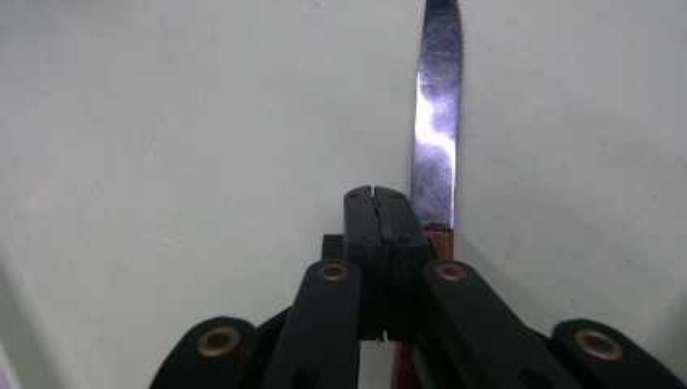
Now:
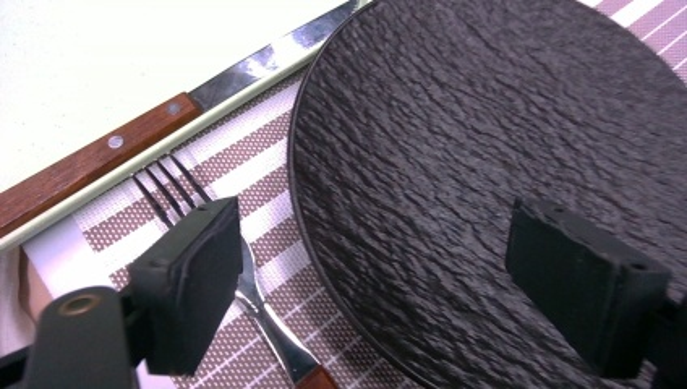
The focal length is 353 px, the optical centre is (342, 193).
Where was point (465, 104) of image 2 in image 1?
out of view
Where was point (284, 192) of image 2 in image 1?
out of view
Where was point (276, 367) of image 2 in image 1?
out of view
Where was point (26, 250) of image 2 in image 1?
out of view
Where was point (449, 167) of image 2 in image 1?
out of view
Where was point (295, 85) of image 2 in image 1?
out of view
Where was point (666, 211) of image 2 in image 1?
out of view
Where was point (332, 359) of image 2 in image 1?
out of view
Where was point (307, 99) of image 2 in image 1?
out of view
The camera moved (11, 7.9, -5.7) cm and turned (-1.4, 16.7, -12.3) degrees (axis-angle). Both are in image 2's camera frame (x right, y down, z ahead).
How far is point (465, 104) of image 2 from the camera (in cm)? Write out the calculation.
In image 1: out of view, so can't triangulate
Depth by eye ≈ 17.8 cm
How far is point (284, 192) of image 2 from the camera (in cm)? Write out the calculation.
In image 1: out of view, so can't triangulate
Depth by eye ≈ 16.4 cm
